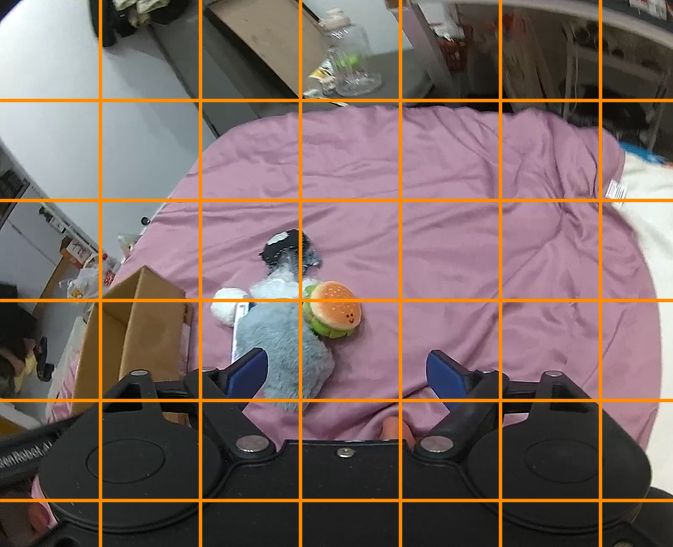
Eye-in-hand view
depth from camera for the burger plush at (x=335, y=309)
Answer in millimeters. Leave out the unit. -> 273
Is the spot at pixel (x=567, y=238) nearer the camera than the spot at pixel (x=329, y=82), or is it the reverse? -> spot at pixel (x=567, y=238)
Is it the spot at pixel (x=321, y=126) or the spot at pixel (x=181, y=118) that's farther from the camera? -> spot at pixel (x=181, y=118)
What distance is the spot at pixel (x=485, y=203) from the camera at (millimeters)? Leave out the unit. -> 332
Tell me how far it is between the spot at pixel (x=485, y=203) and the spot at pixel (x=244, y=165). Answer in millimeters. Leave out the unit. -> 445
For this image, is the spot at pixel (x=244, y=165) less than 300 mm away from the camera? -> nope
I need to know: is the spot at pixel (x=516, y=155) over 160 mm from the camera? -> yep
